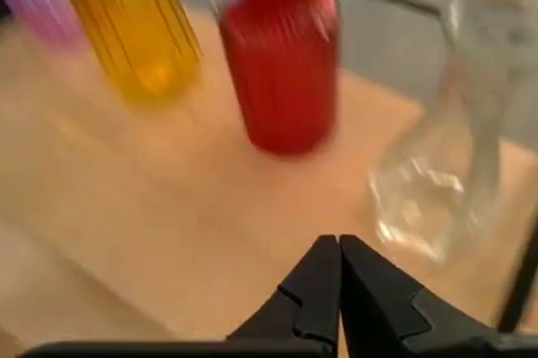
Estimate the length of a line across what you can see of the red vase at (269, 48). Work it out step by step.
True span ≈ 5.5 cm
Edge pixels: (225, 48), (337, 48)
Span in the image = 337 - 225 = 112 px
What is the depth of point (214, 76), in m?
0.301
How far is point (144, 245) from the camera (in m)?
0.238
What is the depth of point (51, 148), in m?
0.276
